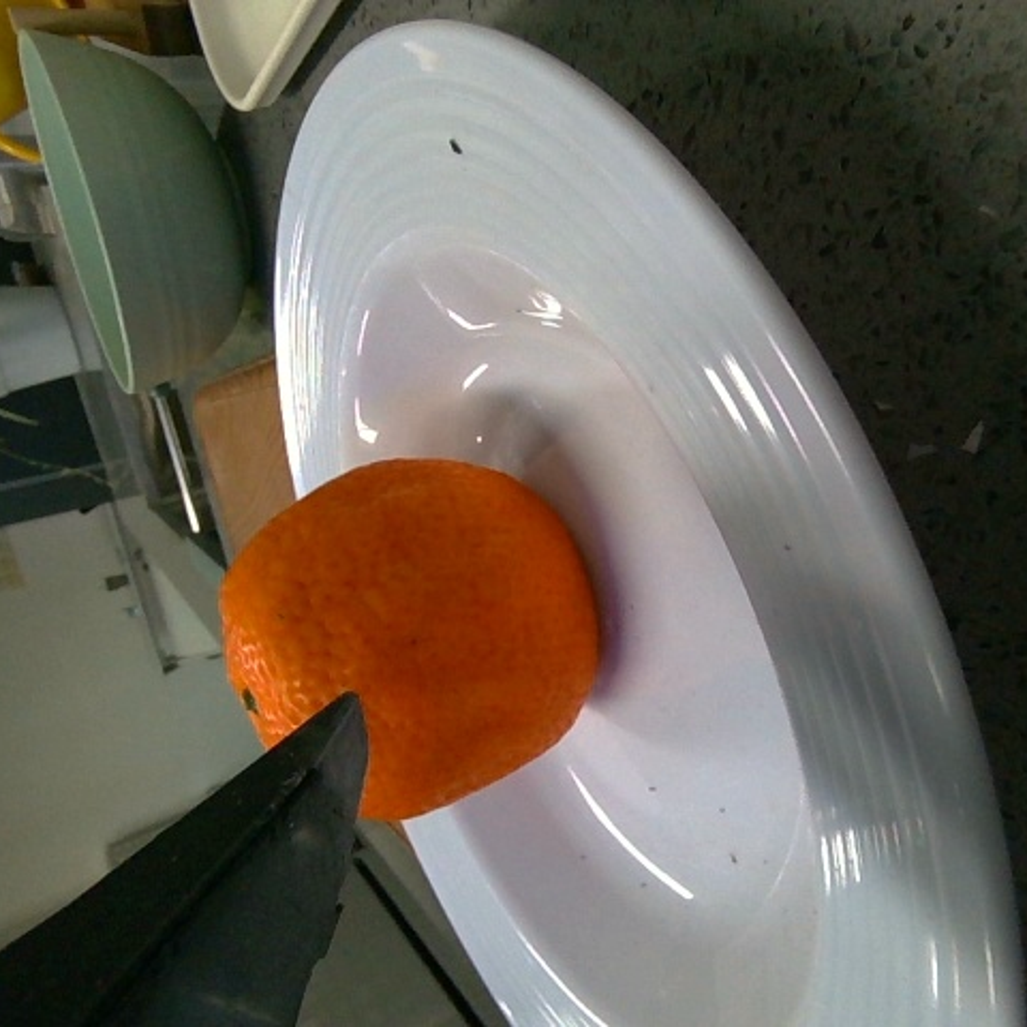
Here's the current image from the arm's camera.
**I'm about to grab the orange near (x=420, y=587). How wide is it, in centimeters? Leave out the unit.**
6.8

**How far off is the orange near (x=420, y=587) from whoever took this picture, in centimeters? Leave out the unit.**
15.5

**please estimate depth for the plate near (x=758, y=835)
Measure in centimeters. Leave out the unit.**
15.8

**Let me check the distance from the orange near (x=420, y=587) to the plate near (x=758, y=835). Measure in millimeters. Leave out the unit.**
78

